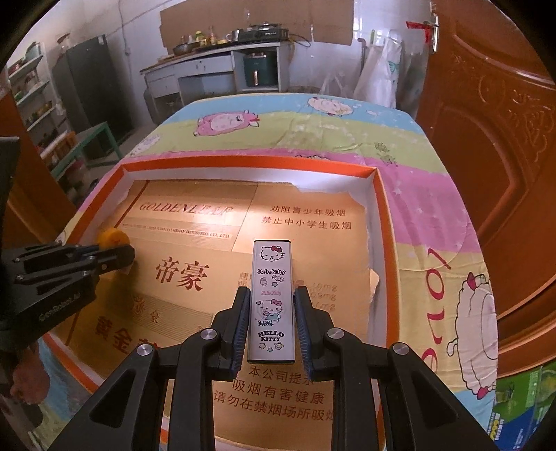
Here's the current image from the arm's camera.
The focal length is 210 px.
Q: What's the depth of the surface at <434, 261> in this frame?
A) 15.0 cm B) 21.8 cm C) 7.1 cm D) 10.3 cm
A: A
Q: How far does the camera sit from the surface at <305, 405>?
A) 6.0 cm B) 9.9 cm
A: B
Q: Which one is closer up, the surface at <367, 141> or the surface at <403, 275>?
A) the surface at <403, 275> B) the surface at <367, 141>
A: A
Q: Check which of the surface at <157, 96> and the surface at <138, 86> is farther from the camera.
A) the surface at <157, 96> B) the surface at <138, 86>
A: B
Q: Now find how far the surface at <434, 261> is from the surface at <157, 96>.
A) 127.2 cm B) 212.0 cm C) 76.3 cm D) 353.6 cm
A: B
